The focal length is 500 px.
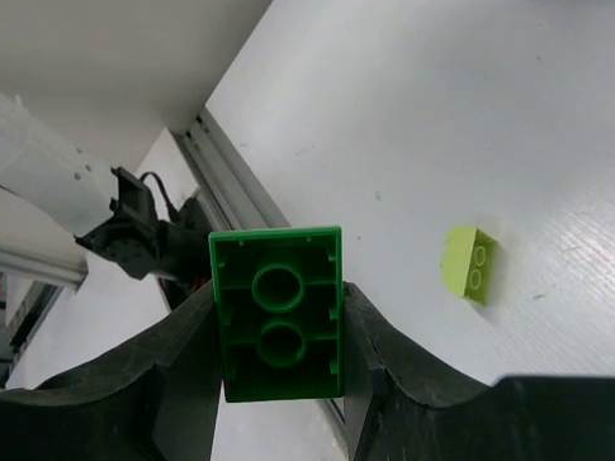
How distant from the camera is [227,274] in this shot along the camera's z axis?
12.4 centimetres

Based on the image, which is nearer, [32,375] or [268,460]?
[268,460]

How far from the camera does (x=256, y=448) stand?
430mm

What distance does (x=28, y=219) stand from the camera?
768mm

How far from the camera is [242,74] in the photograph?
68.0cm

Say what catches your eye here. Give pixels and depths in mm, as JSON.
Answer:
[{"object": "green lego", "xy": [275, 314], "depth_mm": 124}]

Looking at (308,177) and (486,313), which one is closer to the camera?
(486,313)

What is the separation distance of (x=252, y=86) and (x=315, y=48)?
0.113 m

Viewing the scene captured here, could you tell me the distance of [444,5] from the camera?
0.450 metres

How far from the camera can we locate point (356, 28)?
1.742 ft

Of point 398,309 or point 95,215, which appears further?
point 95,215

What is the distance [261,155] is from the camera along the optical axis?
583mm

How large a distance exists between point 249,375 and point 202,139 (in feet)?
2.072

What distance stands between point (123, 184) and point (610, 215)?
415 mm

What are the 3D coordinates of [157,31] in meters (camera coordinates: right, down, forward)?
(-0.213, -0.285, 0.702)

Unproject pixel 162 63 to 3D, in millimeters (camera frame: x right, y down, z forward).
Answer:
(-214, -247, 730)

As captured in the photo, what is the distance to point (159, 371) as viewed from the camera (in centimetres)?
8.1

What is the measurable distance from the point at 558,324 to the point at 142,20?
64.6cm
